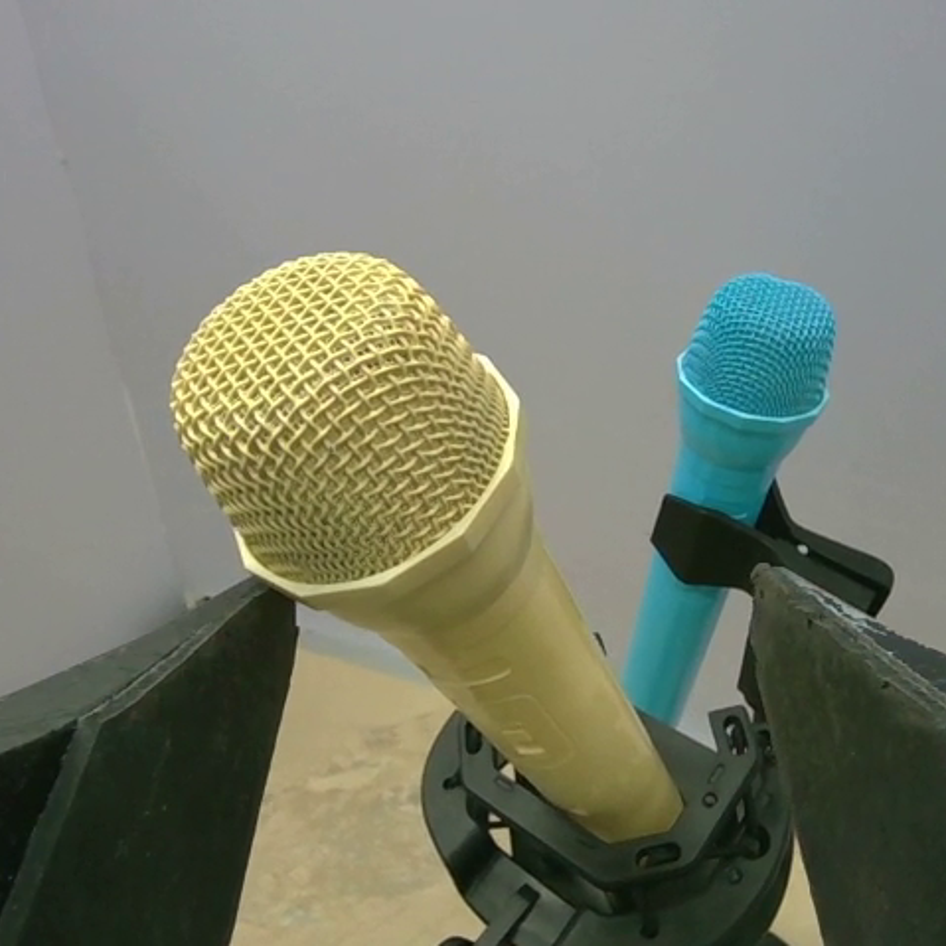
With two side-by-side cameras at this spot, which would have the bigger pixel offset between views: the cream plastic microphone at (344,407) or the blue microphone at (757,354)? the cream plastic microphone
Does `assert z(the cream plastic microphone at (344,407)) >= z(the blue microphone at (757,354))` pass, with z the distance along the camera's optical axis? no
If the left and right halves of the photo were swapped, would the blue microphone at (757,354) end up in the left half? yes
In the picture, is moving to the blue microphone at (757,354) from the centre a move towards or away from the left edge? away from
